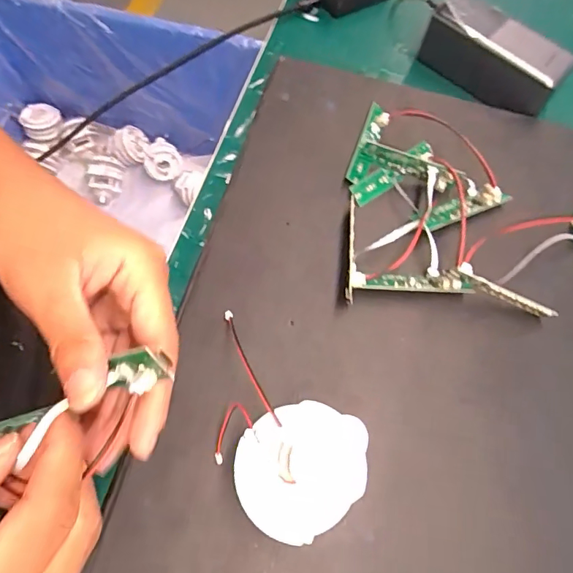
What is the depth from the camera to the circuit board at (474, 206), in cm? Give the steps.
Edge pixels: (427, 227), (509, 195)
True size across the line of sight ≈ 6.7 cm
Apparent size = √((509 - 427)² + (227 - 195)²) = 88 px
Focal length ≈ 460 px
Distance = focal length · true size / apparent size = 460 · 6.7 / 88 = 35.0 cm
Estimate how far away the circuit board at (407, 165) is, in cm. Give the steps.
Edge pixels: (349, 169), (452, 181)
True size across the line of sight ≈ 8.0 cm
Apparent size = √((452 - 349)² + (181 - 169)²) = 104 px
Distance = focal length · true size / apparent size = 460 · 8.0 / 104 = 35.4 cm
